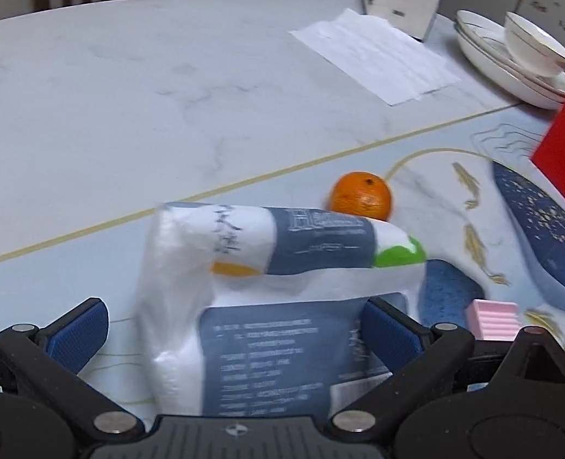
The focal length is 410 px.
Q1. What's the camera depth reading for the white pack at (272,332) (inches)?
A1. 5.5 inches

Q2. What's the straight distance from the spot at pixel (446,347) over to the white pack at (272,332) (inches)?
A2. 2.5 inches

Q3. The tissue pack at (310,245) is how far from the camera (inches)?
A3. 5.4 inches

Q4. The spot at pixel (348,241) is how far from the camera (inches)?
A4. 5.6 inches

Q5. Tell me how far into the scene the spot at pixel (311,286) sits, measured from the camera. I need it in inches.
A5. 5.7 inches

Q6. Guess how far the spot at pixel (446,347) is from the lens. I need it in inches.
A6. 3.6 inches

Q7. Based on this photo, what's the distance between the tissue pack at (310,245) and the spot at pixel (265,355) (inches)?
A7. 1.6 inches

